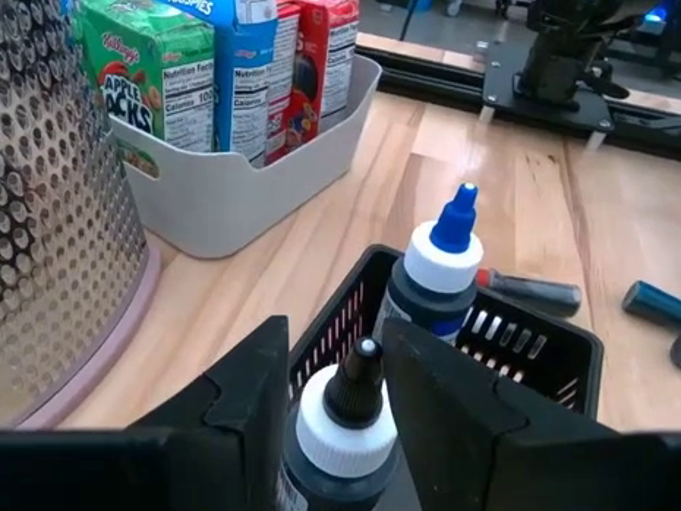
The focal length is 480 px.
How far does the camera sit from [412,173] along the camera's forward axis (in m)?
0.412

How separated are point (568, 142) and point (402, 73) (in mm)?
188

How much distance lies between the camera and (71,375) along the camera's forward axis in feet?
0.685

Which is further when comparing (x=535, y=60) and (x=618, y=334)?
(x=535, y=60)

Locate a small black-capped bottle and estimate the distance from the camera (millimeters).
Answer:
(339, 432), 123 millimeters

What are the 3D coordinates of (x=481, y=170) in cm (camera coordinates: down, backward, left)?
(-7.5, -43.3, -12.3)

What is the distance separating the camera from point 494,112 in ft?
1.667

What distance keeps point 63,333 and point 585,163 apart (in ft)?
1.519

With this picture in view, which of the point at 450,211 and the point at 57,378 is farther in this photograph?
the point at 57,378

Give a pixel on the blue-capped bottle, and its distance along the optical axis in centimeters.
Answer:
[438, 262], 17.6 centimeters

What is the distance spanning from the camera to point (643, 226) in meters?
0.401

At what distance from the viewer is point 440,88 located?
0.520 m

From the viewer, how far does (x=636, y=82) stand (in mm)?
3201

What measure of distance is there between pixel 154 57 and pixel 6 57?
96 millimetres

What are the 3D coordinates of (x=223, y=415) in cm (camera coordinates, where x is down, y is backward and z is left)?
(2.1, -6.1, 1.6)

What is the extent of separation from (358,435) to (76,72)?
0.583 ft

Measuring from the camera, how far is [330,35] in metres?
0.318

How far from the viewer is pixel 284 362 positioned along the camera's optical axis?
0.092 m

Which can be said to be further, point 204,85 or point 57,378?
point 204,85
